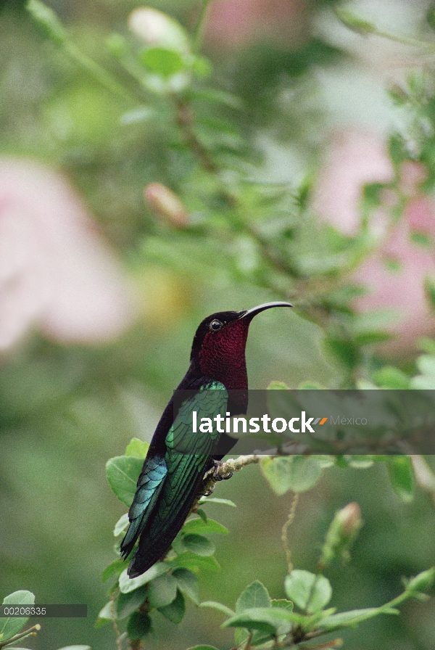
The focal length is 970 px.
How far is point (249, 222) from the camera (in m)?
0.530
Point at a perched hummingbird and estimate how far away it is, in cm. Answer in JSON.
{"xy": [199, 448], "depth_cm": 35.3}
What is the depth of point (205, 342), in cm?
38.8
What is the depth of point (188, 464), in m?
0.348
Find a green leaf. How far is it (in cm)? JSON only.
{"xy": [351, 618], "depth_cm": 32.4}
